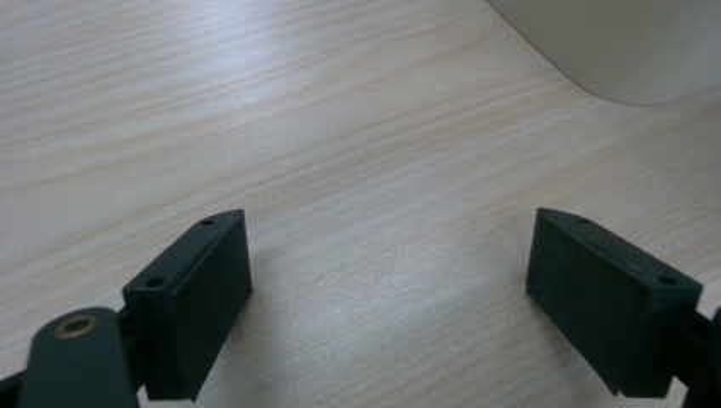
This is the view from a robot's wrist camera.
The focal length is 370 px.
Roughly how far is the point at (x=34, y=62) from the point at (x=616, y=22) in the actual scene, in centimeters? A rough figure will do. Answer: 22 centimeters
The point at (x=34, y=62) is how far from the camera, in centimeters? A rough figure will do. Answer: 15 centimeters
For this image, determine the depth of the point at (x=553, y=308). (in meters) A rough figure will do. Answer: 0.08 meters
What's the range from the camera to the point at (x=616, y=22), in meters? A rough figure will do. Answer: 0.13 meters
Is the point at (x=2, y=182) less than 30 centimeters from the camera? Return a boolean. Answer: True
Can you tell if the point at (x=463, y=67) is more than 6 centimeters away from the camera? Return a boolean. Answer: True
